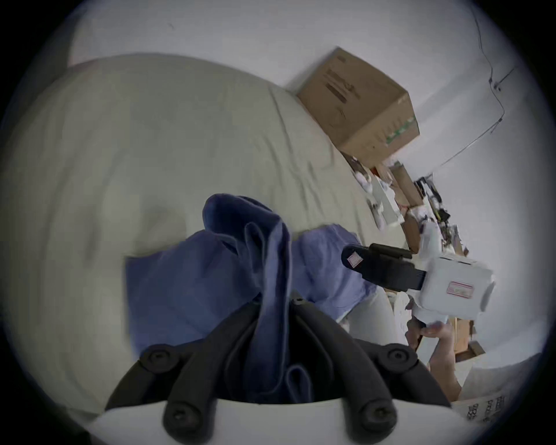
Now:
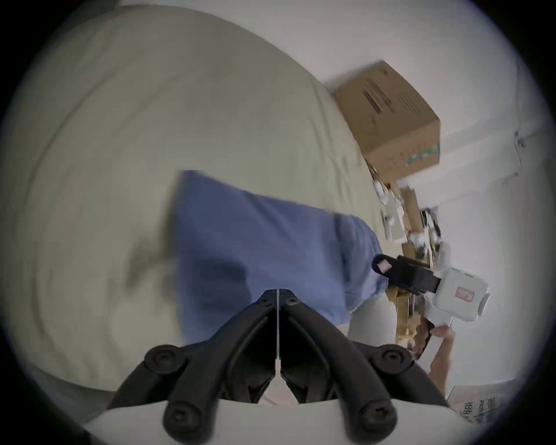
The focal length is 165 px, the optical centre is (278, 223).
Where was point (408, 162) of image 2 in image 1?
[387, 142]
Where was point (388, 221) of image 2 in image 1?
[377, 208]
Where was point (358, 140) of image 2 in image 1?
[330, 134]
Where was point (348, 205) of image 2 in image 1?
[317, 215]
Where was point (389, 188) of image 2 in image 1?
[375, 171]
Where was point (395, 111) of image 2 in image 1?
[360, 95]
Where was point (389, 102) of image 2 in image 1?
[352, 87]
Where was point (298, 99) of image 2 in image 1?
[249, 120]
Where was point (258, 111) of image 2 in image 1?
[201, 158]
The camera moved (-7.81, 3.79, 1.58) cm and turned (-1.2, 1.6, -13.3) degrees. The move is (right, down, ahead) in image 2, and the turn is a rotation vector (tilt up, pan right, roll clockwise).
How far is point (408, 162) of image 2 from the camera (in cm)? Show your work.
Same point in image 1: (387, 142)
Lens distortion: too large to triangulate
Estimated depth ≈ 77.5 cm
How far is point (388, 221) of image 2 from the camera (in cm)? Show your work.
Same point in image 1: (377, 208)
Lens distortion: too large to triangulate
Estimated depth ≈ 64.1 cm
